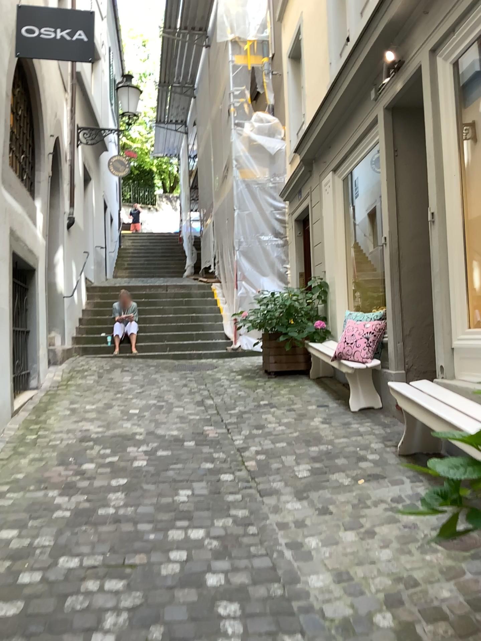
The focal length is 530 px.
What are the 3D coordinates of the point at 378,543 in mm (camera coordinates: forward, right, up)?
(2490, 637, -1047)

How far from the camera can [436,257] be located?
361 centimetres

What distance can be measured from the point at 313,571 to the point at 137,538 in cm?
85

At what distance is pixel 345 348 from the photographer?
4.78 m

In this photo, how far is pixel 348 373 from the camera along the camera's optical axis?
480 centimetres

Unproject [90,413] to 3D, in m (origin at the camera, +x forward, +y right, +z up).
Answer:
(4.97, -1.40, -0.88)

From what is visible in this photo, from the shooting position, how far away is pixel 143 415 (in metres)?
4.88

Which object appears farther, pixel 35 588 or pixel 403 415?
pixel 403 415

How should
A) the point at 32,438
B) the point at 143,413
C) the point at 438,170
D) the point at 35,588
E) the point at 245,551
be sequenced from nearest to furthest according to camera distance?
the point at 35,588 → the point at 245,551 → the point at 438,170 → the point at 32,438 → the point at 143,413

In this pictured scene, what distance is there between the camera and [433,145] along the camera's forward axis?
3.63 metres

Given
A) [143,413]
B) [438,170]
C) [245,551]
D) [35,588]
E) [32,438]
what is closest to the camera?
[35,588]

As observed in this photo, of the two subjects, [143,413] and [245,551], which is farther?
[143,413]

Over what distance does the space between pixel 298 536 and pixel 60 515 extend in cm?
124

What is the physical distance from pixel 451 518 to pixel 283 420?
306 centimetres

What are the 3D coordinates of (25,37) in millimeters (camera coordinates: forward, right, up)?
(3893, -1576, 2047)

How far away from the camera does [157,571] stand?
2287mm

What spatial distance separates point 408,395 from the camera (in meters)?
3.39

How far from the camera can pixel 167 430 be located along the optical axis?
442 cm

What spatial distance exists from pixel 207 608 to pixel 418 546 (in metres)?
1.02

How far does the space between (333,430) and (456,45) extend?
282cm

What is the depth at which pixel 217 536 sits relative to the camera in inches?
103

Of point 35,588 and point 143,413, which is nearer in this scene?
point 35,588

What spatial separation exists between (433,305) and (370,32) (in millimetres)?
2206
